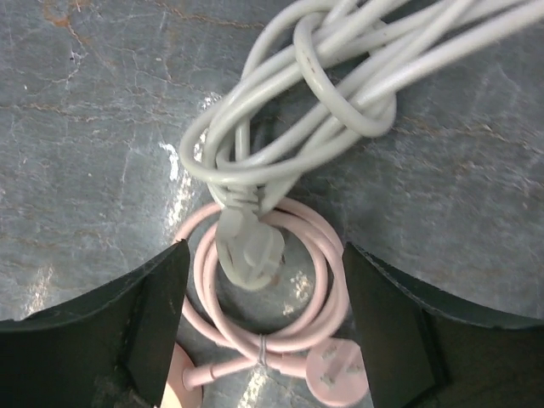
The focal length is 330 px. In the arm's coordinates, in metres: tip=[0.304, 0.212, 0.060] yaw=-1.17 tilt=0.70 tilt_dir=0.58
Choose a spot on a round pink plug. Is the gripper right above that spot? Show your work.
Round pink plug: at (335, 372)
Going straight down, the gripper lands at: (270, 241)
Error right in the image ≈ 0.034 m
Error up in the image ≈ -0.078 m
Image right, in the arm's axes = (cos(yaw), sin(yaw)) = (cos(-1.17), sin(-1.17)) = (0.390, -0.921)
Image up, in the arm's axes = (-sin(yaw), cos(yaw)) = (0.921, 0.390)
Move = error right · image right + error up · image up = 0.034 · (0.390, -0.921) + (-0.078) · (0.921, 0.390) = (-0.059, -0.062) m
New position = tip + move = (0.304, 0.212) + (-0.059, -0.062) = (0.245, 0.150) m
Distance to move = √((-0.059)² + (-0.062)²) = 0.086 m
Lined up (within 0.02 m)? 0.086 ≥ 0.02, so no
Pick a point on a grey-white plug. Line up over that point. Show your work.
Grey-white plug: at (248, 247)
Going straight down, the gripper lands at: (270, 241)
Error right in the image ≈ -0.011 m
Error up in the image ≈ -0.002 m
Image right, in the arm's axes = (cos(yaw), sin(yaw)) = (cos(-1.17), sin(-1.17)) = (0.390, -0.921)
Image up, in the arm's axes = (-sin(yaw), cos(yaw)) = (0.921, 0.390)
Move = error right · image right + error up · image up = -0.011 · (0.390, -0.921) + (-0.002) · (0.921, 0.390) = (-0.006, 0.009) m
New position = tip + move = (0.304, 0.212) + (-0.006, 0.009) = (0.298, 0.221) m
Distance to move = √((-0.006)² + 0.009²) = 0.011 m
Lined up before the move (within 0.02 m)? 0.011 < 0.02, so yes
